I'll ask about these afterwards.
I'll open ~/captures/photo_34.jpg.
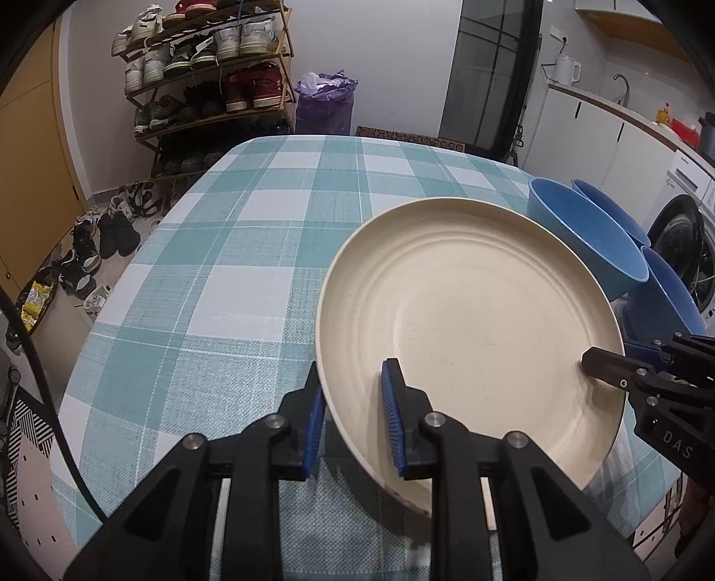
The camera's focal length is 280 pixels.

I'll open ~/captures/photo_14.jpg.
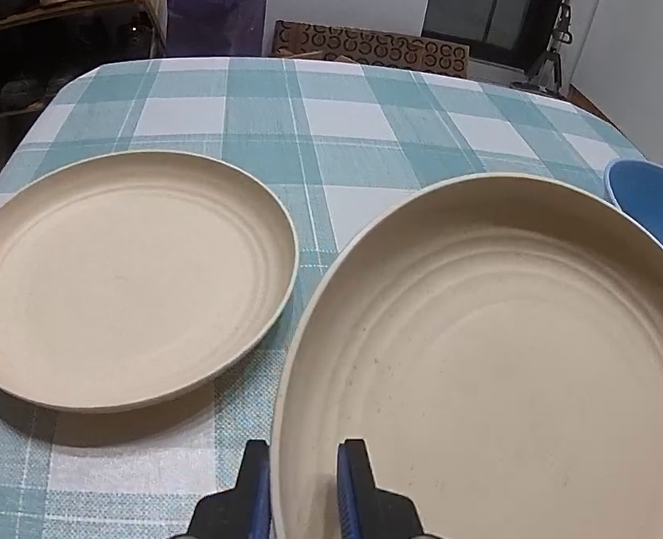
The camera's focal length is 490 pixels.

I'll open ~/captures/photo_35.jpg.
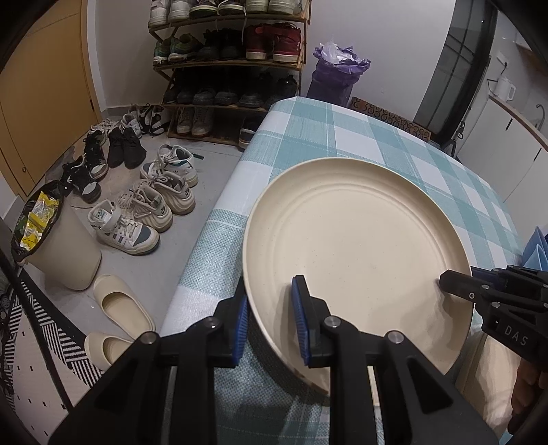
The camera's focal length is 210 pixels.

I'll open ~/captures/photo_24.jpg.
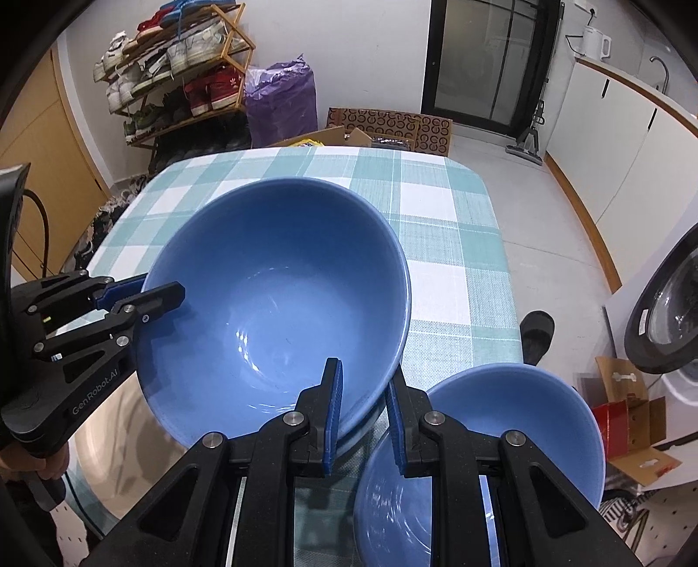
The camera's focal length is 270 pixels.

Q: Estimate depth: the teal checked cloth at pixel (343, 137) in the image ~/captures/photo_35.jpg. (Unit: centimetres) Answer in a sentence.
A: The distance from the camera to the teal checked cloth at pixel (343, 137) in the image ~/captures/photo_35.jpg comes out to 28.9 cm.
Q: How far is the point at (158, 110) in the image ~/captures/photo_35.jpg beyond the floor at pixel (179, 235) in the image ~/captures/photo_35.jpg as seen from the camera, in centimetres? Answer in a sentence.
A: The camera's distance to the point at (158, 110) in the image ~/captures/photo_35.jpg is greater than its distance to the floor at pixel (179, 235) in the image ~/captures/photo_35.jpg by 26.0 cm.
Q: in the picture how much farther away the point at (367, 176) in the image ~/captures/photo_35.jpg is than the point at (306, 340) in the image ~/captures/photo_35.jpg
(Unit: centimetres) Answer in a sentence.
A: Measured from the camera, the point at (367, 176) in the image ~/captures/photo_35.jpg sits behind the point at (306, 340) in the image ~/captures/photo_35.jpg by 11.5 cm.
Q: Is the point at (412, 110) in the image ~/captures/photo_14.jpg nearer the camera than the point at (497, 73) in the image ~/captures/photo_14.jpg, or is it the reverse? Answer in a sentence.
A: Of the point at (412, 110) in the image ~/captures/photo_14.jpg and the point at (497, 73) in the image ~/captures/photo_14.jpg, the shallower in depth is the point at (412, 110) in the image ~/captures/photo_14.jpg.
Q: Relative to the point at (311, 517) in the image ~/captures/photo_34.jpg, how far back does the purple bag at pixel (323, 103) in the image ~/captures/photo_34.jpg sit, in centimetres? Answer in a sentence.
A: Taking the point at (311, 517) in the image ~/captures/photo_34.jpg as the reference, the purple bag at pixel (323, 103) in the image ~/captures/photo_34.jpg is farther away by 56.8 cm.
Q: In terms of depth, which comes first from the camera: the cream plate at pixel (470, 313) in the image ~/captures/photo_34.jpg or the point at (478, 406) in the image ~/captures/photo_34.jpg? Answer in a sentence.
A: Of the two, the cream plate at pixel (470, 313) in the image ~/captures/photo_34.jpg and the point at (478, 406) in the image ~/captures/photo_34.jpg, the one nearest the camera is the point at (478, 406) in the image ~/captures/photo_34.jpg.
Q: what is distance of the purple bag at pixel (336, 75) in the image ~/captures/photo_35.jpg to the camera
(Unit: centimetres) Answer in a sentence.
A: The picture puts the purple bag at pixel (336, 75) in the image ~/captures/photo_35.jpg at a depth of 54.5 cm.
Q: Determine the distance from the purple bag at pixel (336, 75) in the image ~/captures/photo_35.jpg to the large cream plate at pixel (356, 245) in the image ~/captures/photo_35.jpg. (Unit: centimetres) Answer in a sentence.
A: The large cream plate at pixel (356, 245) in the image ~/captures/photo_35.jpg lies at a distance from the purple bag at pixel (336, 75) in the image ~/captures/photo_35.jpg of about 66.8 cm.
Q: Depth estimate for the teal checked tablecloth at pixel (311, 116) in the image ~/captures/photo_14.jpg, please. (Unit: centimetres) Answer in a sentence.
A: The teal checked tablecloth at pixel (311, 116) in the image ~/captures/photo_14.jpg appears at a camera distance of 43.7 cm.
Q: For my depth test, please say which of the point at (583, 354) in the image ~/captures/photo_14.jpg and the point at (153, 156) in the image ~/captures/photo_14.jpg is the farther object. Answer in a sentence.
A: Of the point at (583, 354) in the image ~/captures/photo_14.jpg and the point at (153, 156) in the image ~/captures/photo_14.jpg, the one sitting further away is the point at (153, 156) in the image ~/captures/photo_14.jpg.
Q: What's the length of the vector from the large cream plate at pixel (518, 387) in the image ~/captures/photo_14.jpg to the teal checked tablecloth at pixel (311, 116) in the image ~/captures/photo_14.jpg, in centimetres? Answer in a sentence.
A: In the real scene, the large cream plate at pixel (518, 387) in the image ~/captures/photo_14.jpg and the teal checked tablecloth at pixel (311, 116) in the image ~/captures/photo_14.jpg are separated by 34.3 cm, point to point.
